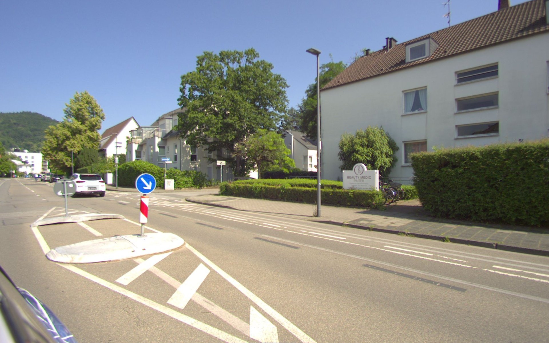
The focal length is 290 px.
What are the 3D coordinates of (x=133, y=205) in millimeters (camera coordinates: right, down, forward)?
(-6144, 1545, 12870)

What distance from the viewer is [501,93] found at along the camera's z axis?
1337 centimetres

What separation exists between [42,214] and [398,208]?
12680mm

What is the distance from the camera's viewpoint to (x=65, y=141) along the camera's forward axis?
2308 inches

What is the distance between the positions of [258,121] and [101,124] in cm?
4992

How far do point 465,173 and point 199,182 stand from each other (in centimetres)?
2495

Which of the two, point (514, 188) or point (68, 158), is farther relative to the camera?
point (68, 158)

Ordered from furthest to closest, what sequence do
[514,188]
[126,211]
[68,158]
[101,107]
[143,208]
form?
1. [101,107]
2. [68,158]
3. [143,208]
4. [126,211]
5. [514,188]

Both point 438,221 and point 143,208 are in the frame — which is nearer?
point 438,221

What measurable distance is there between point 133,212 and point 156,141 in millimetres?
29054

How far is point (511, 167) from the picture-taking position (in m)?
8.13

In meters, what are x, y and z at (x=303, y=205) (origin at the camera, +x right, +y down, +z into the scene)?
(1.49, 1.54, 12.82)

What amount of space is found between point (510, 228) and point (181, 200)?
14.1m

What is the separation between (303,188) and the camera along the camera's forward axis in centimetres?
1451

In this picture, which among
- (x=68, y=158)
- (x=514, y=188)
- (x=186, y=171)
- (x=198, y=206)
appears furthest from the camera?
(x=68, y=158)

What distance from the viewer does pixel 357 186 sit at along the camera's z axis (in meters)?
12.5

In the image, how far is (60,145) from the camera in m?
61.0

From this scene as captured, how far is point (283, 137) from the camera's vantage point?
20.7 meters

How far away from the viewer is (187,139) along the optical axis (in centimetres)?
3213

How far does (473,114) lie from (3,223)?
19.0 m

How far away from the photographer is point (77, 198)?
53.8ft

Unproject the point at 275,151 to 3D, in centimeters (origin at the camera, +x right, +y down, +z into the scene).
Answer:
(38, -136, 2125)
